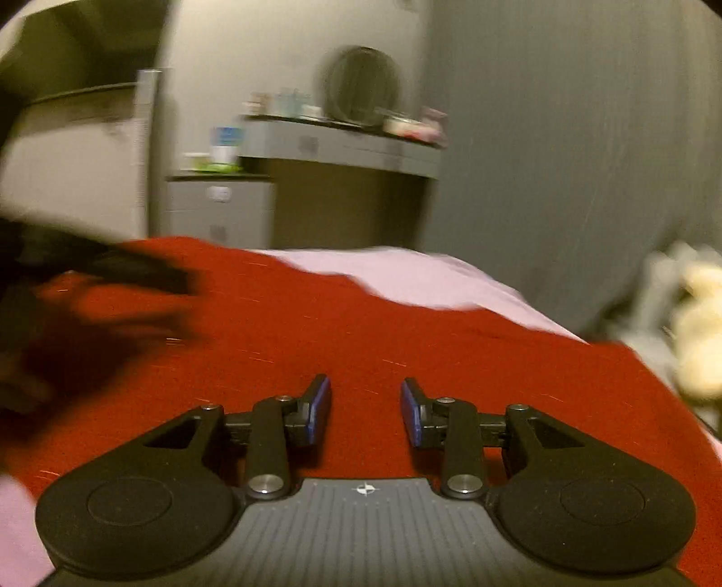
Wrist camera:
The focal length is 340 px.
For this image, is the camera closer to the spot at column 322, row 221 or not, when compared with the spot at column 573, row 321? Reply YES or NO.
NO.
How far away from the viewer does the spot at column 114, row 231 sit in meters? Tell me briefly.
Close to 1.32 meters.
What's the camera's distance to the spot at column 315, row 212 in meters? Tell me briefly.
Around 1.67 meters.
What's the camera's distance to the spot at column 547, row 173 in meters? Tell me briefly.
Roughly 0.95 meters from the viewpoint.
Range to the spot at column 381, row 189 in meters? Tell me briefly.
Somewhere near 1.77 meters.
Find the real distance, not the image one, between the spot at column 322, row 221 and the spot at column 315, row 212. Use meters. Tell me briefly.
Estimated: 0.07 meters.
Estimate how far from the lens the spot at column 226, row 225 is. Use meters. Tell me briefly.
That's 1.17 meters.
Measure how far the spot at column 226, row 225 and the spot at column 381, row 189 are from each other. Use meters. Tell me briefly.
They're about 0.92 meters apart.
